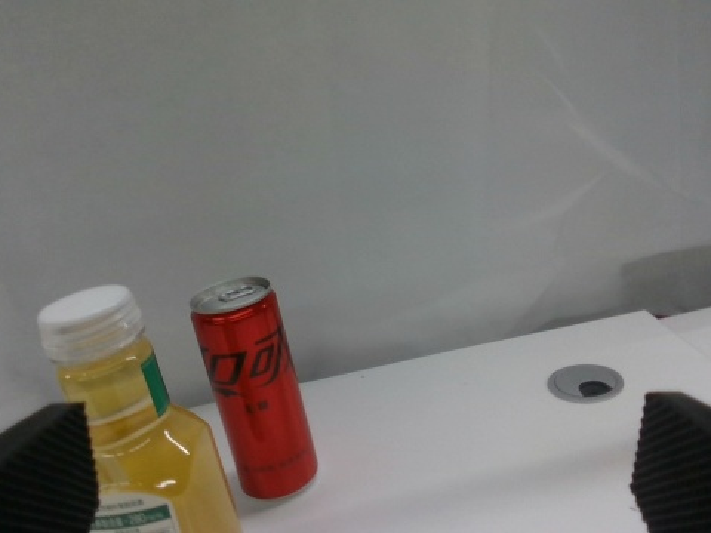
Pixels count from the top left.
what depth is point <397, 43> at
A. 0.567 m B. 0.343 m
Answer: A
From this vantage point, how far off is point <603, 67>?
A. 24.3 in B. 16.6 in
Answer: A
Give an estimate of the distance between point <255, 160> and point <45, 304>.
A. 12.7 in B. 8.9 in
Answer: B
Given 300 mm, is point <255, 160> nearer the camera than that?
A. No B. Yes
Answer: A
